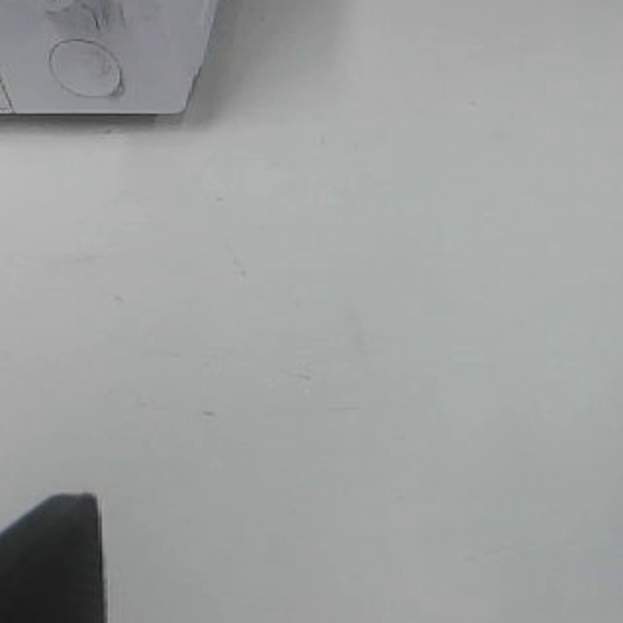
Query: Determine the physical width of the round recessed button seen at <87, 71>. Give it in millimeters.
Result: I'd say 35 millimeters.
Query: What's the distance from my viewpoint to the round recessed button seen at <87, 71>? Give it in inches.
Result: I'd say 19.7 inches.
